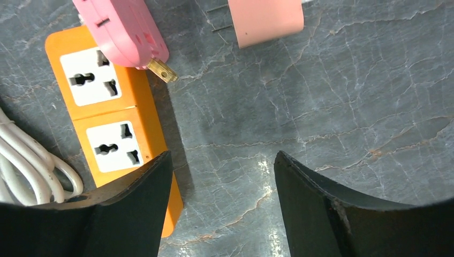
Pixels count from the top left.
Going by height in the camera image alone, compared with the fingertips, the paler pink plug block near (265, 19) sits higher.
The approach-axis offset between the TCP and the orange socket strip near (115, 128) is 0.019 metres.
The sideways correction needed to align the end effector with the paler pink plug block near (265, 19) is 0.025 metres to the right.
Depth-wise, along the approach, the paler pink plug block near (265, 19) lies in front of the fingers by 0.057 metres.
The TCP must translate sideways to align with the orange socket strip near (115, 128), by 0.074 metres to the left.
